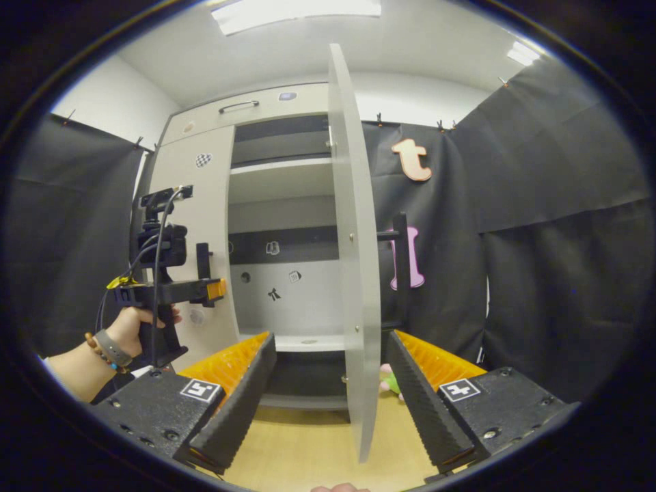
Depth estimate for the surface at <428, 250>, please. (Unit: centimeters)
94.8 centimeters
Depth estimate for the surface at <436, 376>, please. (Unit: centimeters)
8.3 centimeters
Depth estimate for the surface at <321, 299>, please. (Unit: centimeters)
70.5 centimeters
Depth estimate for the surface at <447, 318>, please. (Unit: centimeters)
92.4 centimeters
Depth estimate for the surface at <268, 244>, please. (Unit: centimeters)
72.6 centimeters
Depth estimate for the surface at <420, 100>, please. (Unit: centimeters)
100.2 centimeters
